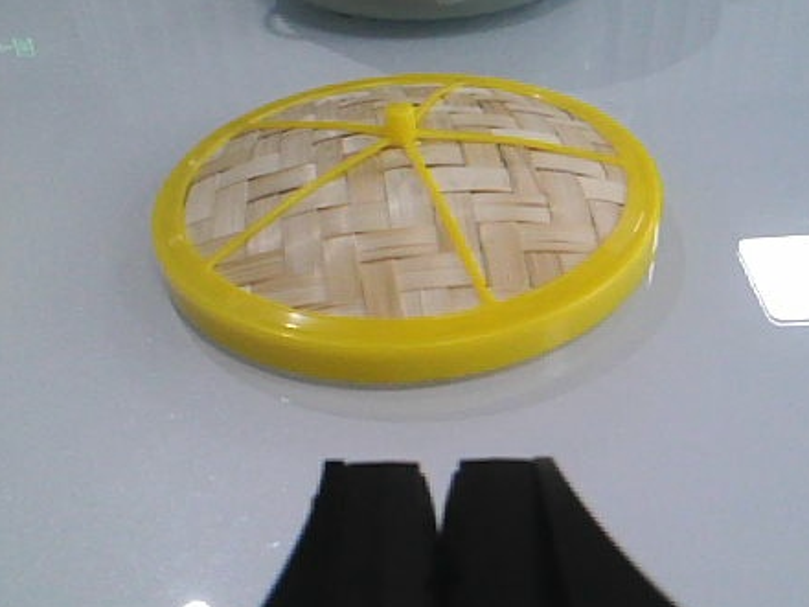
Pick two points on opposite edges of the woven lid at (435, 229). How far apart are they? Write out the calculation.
Real size ≈ 20.8 cm
Edges: (155, 229), (655, 229)
Size in pixels = 655 - 155 = 500 px
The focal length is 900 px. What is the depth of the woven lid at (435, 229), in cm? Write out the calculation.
Distance = focal length × real size / size in pixels = 900 × 20.8 / 500 = 37.4 cm
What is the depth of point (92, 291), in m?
0.38
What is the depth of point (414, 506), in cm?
9.8
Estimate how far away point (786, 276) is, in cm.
36.9
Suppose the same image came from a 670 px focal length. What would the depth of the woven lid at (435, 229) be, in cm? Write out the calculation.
Distance = focal length × real size / size in pixels = 670 × 20.8 / 500 = 27.9 cm
